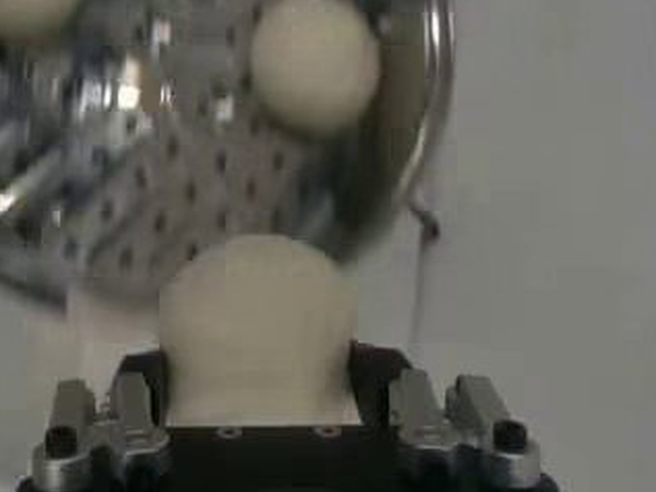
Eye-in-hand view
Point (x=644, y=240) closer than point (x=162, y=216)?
no

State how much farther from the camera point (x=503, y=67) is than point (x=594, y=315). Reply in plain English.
Around 116 mm, I think.

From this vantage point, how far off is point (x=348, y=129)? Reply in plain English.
Estimated at 384 mm.

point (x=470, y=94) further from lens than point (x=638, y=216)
yes

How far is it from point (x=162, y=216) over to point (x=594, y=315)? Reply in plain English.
~308 mm

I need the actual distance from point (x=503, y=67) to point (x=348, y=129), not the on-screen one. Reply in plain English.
About 279 mm.

